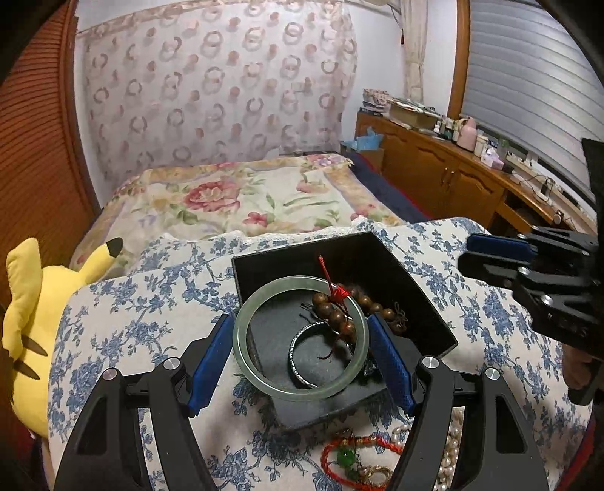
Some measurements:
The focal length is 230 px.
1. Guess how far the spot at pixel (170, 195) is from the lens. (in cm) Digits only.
91.9
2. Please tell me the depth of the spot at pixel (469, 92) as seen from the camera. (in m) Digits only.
1.113
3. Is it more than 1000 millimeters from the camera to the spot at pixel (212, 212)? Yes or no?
no
